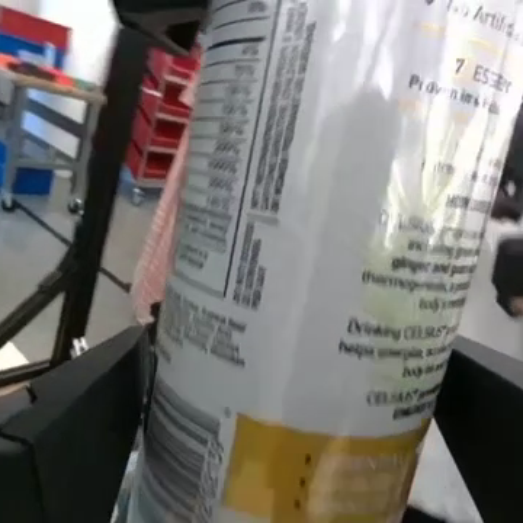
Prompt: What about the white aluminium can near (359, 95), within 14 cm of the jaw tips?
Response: yes

